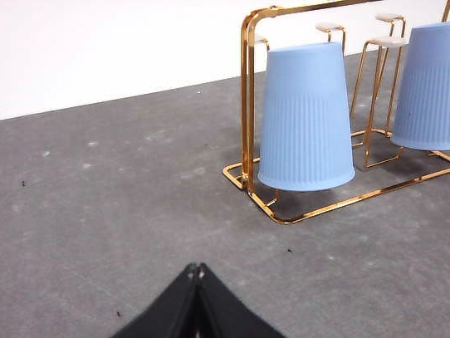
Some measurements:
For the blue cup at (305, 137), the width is 6.7 cm.
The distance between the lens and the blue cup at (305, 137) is 29.3 cm.
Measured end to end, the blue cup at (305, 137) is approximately 10.9 cm.
